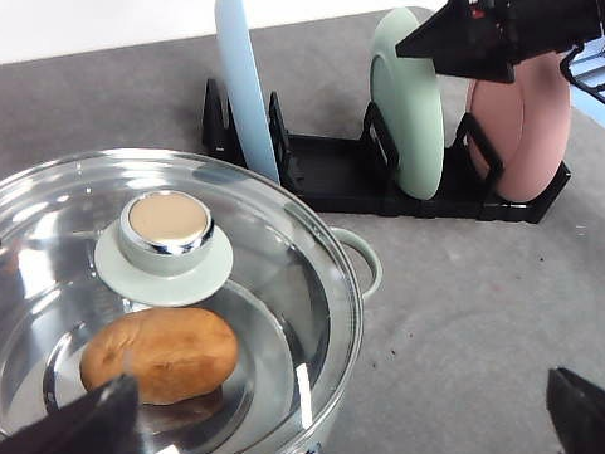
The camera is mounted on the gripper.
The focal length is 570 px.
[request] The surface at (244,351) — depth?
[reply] approx. 17.4 inches
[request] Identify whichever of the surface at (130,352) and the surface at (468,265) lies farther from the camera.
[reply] the surface at (468,265)
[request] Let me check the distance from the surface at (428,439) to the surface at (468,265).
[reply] approx. 8.8 inches
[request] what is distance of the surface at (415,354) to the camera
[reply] approx. 20.2 inches
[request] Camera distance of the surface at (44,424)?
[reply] approx. 4.0 inches
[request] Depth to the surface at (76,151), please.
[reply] approx. 24.4 inches
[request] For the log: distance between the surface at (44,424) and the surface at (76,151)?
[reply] approx. 22.1 inches
